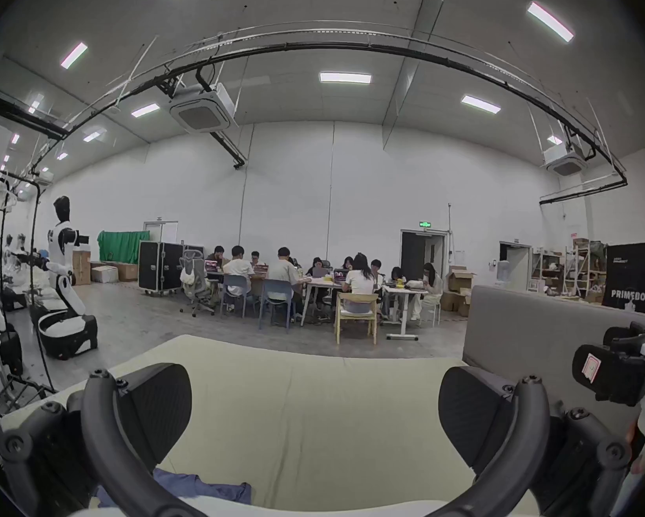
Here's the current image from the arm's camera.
- Depth estimate for the surface at <380, 243>, please. Measure in m. Roughly is fine.
- The surface at <380, 243> sits about 6.1 m away.
- Where along the depth axis is the surface at <235, 206>, counting from the camera in m? Roughly is fine.
- Depth: 6.2 m.
- Checking: how far is the pale green counter at <306, 427> from my camera right now in m? Roughly is fine. (Use "null" if it's out of view.)
- That's 0.7 m.
